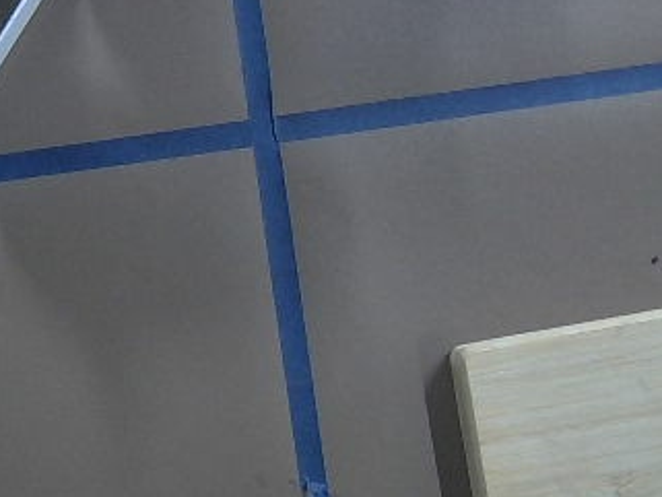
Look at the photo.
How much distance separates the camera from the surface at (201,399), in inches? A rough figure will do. about 14 inches
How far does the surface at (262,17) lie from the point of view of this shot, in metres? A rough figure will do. about 0.36 metres
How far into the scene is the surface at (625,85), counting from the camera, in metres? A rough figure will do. about 0.38 metres
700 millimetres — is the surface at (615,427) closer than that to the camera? yep
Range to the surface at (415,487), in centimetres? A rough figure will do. about 35 centimetres
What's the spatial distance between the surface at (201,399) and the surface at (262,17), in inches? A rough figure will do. about 6 inches
